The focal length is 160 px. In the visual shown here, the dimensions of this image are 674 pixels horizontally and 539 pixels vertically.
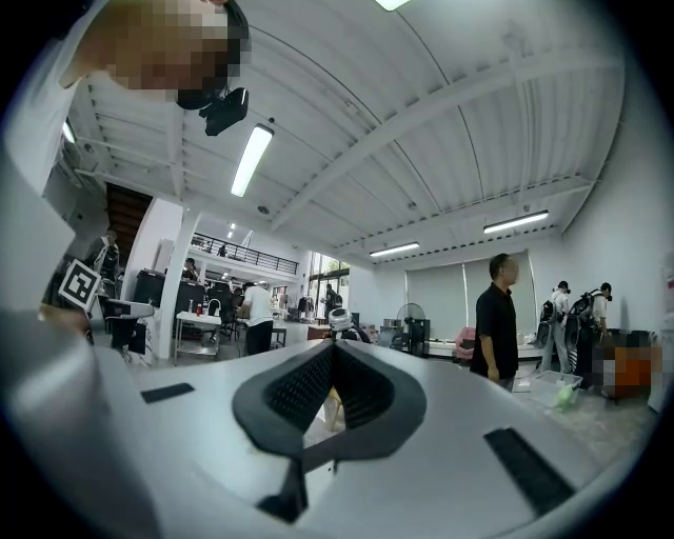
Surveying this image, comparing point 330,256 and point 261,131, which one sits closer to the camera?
point 261,131

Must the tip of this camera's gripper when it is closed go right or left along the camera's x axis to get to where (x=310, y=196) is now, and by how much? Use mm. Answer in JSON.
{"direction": "left", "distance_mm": 356}

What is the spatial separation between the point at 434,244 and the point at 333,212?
2.603 meters

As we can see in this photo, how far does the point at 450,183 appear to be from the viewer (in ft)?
5.691

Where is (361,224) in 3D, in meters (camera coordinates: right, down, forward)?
(0.502, -0.762, 3.036)

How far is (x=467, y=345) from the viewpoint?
2.552 m

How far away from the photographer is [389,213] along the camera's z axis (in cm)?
258.2

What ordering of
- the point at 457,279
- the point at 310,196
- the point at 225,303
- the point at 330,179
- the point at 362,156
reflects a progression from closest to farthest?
the point at 362,156 < the point at 330,179 < the point at 310,196 < the point at 225,303 < the point at 457,279

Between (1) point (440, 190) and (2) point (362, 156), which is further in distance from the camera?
(1) point (440, 190)

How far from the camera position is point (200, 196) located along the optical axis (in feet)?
7.467

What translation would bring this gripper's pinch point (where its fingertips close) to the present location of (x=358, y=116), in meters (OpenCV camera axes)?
(0.216, -1.419, 1.043)

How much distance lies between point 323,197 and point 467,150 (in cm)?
200.2

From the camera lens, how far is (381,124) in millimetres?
1192

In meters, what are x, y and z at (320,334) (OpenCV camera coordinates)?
(-0.333, 1.529, 3.247)

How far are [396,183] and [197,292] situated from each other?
3.694 metres

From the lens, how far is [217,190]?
2.196 metres

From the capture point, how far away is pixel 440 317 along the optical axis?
3.570 metres

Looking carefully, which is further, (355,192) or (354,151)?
(355,192)

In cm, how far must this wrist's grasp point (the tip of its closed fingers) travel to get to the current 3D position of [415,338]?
404.2

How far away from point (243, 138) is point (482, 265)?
5.055 metres

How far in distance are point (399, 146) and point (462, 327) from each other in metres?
4.116

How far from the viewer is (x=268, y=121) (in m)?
1.200

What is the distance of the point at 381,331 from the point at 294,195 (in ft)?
12.717

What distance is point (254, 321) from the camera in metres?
2.044

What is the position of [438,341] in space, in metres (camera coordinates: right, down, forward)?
(2.654, 2.025, 3.449)

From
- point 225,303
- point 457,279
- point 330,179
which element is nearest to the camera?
point 330,179

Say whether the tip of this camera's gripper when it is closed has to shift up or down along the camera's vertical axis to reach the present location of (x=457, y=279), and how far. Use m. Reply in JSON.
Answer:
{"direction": "down", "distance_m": 0.353}
